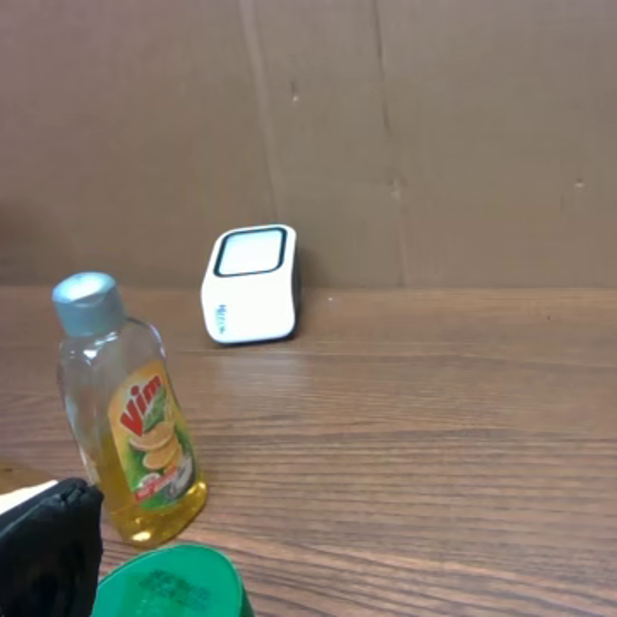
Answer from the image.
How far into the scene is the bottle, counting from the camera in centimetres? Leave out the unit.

30.2

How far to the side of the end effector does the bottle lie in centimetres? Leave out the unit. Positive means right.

-14.4

